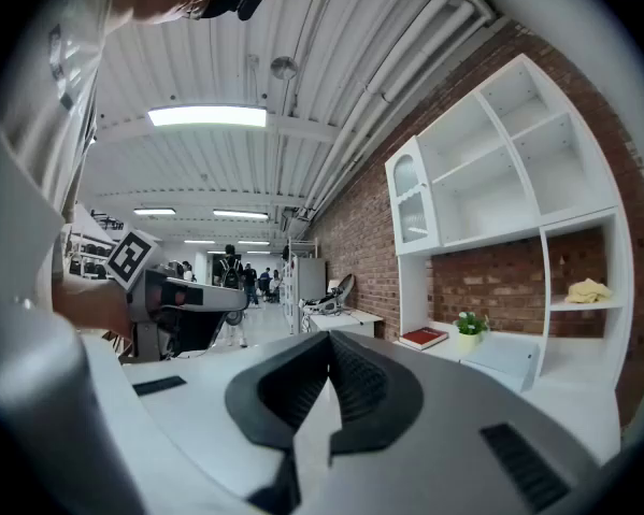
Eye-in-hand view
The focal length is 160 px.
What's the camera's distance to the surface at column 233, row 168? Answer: ~235.8 cm
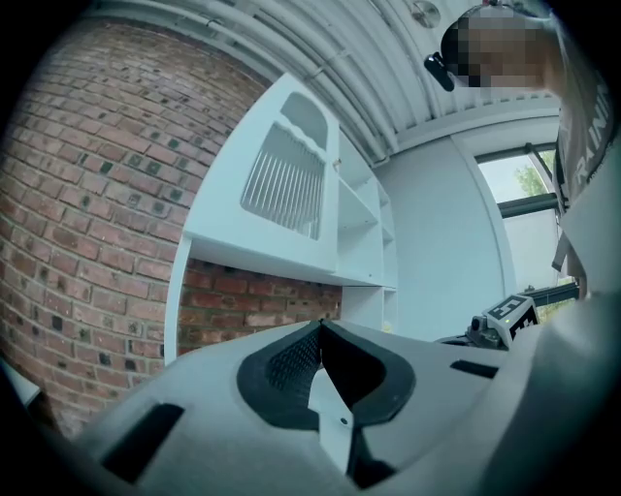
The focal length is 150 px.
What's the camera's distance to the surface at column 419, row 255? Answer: ~103.6 cm
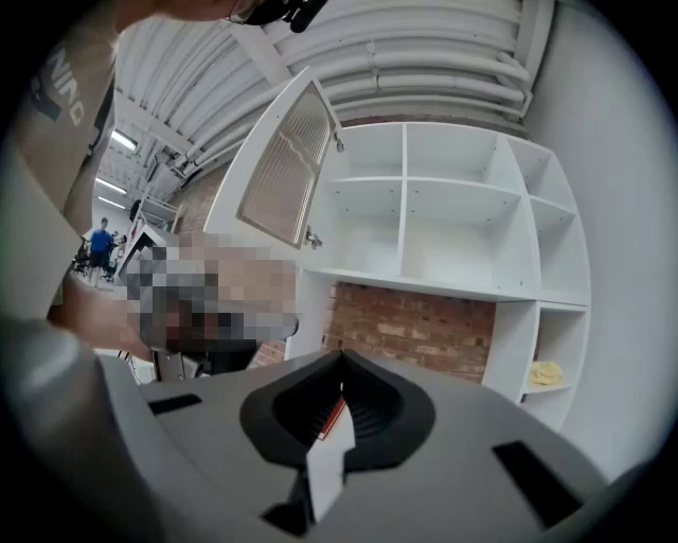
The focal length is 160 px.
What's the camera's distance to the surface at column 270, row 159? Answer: ~30.4 cm
